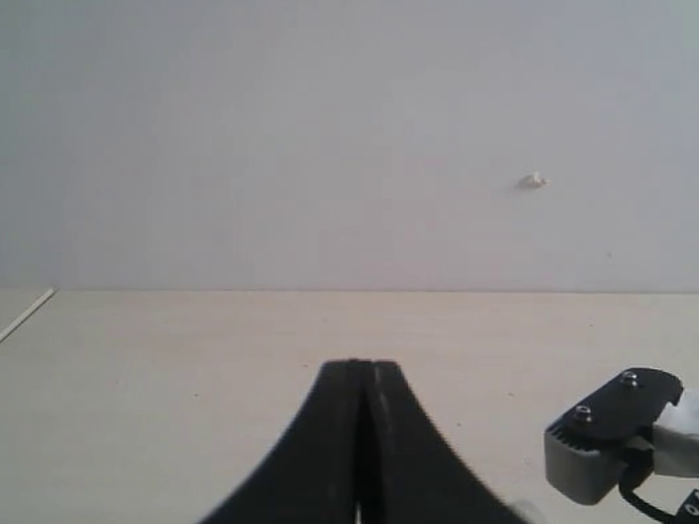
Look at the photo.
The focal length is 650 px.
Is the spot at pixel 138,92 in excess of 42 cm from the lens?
yes
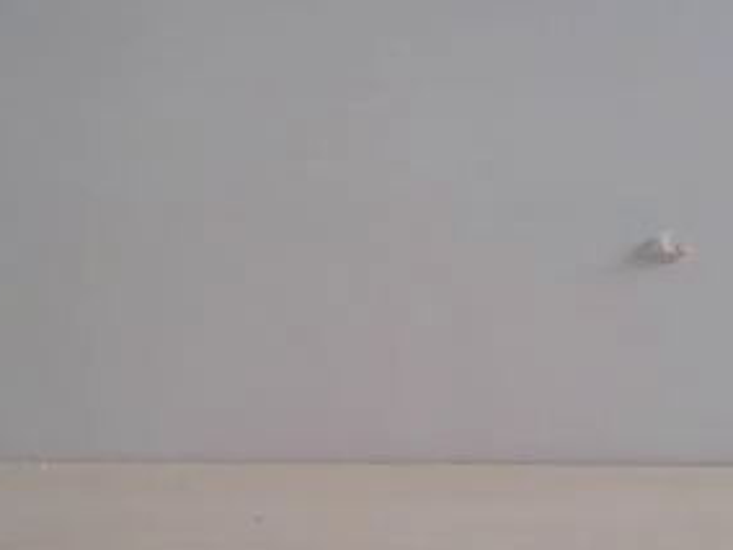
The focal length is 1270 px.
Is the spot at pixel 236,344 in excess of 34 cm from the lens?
yes
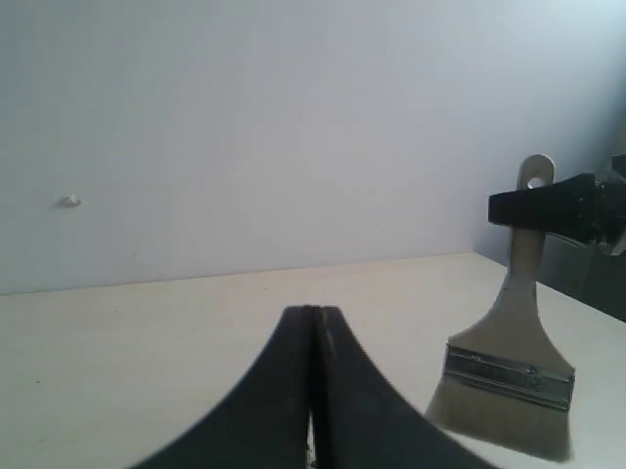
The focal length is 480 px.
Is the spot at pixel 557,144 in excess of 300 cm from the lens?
no
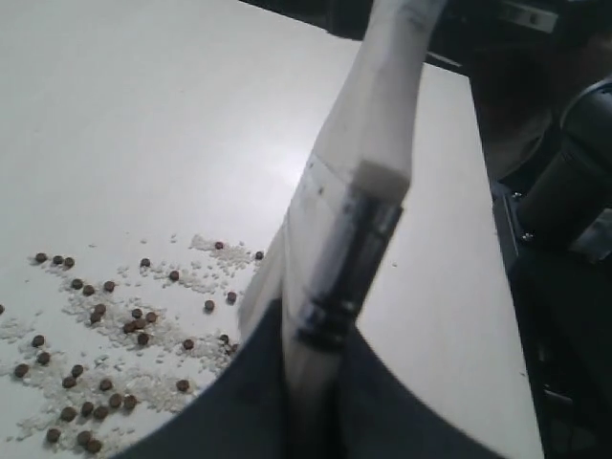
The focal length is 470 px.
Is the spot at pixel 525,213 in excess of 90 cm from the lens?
no
